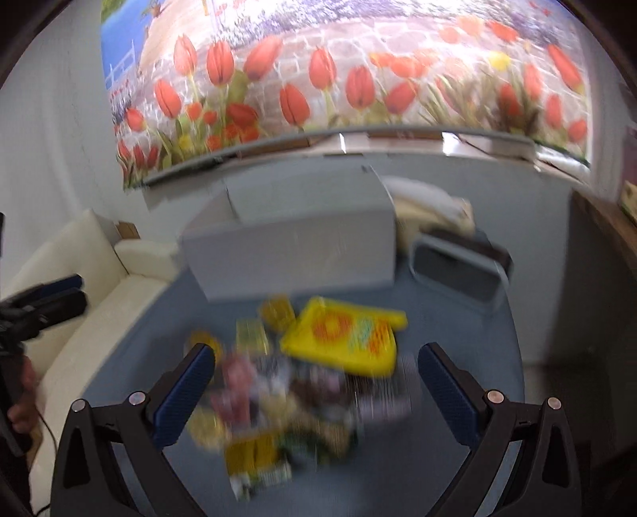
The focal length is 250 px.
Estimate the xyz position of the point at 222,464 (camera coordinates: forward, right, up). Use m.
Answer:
(0.170, -0.087, -0.181)

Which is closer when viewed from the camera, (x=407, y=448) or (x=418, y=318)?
(x=407, y=448)

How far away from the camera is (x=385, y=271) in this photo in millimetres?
315

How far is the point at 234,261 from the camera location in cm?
31.3

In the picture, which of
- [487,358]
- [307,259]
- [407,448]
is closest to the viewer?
[407,448]

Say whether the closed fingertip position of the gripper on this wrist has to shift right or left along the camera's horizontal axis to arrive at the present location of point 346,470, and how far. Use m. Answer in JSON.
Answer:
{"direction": "right", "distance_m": 0.027}

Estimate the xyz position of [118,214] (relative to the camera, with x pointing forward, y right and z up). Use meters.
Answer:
(0.989, -1.069, 0.330)

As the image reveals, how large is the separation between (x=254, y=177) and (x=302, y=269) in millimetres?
404

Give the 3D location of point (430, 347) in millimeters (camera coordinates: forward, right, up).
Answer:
(94, 50, -31)

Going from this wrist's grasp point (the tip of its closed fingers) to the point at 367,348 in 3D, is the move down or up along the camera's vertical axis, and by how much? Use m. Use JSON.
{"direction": "down", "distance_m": 0.038}

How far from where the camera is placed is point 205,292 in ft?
1.167

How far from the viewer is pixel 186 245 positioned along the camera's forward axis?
0.985 ft

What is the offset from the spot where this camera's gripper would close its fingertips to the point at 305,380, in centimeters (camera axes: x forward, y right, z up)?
(10.7, -0.9, -7.2)

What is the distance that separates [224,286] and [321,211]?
0.182m

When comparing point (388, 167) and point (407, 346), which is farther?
point (388, 167)

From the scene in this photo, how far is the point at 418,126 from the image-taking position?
0.395 m

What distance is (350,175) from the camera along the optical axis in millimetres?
428

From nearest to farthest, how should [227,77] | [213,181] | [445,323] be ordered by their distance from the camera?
[445,323], [227,77], [213,181]

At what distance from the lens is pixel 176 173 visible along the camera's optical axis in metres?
0.652

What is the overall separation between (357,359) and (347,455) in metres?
0.098

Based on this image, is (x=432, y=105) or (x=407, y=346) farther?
(x=432, y=105)

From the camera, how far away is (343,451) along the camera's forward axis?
0.504 ft

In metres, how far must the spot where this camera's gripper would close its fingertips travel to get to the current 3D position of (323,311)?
0.168

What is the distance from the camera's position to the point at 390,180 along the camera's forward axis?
332mm

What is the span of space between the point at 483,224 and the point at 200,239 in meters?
0.559

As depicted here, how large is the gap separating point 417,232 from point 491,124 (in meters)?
0.333
